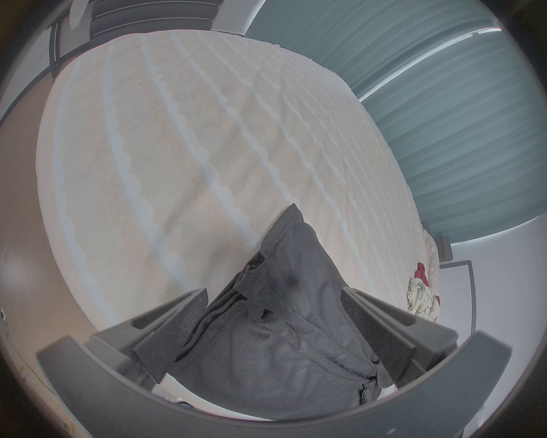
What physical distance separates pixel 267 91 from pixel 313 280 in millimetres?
346

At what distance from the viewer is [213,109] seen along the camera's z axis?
170 mm

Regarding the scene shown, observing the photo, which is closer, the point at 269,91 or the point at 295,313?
the point at 295,313

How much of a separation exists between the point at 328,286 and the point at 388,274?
0.294 meters

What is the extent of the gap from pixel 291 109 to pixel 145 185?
29.7cm

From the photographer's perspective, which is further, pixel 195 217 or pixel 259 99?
pixel 259 99

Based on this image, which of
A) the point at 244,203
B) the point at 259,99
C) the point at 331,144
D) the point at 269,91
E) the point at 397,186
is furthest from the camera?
the point at 397,186

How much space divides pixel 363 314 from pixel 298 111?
35.7cm

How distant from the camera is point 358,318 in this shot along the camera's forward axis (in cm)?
6.6

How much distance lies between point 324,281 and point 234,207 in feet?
0.485

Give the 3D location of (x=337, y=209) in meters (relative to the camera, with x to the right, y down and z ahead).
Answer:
(0.120, -0.018, 0.258)

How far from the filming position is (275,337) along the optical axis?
0.421 ft

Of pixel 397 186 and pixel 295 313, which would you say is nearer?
pixel 295 313

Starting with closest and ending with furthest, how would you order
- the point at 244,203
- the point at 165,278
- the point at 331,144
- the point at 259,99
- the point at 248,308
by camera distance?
1. the point at 165,278
2. the point at 248,308
3. the point at 244,203
4. the point at 259,99
5. the point at 331,144

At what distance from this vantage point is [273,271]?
148mm

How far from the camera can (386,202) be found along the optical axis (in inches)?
17.22

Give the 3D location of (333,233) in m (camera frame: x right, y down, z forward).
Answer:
(0.102, 0.025, 0.235)

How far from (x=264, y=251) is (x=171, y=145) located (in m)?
0.155

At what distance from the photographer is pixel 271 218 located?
0.585 ft

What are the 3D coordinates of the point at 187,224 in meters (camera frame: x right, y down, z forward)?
(-0.079, 0.005, 0.127)

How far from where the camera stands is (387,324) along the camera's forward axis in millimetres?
45

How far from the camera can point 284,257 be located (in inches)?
6.27

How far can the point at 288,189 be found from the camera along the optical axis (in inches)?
8.05
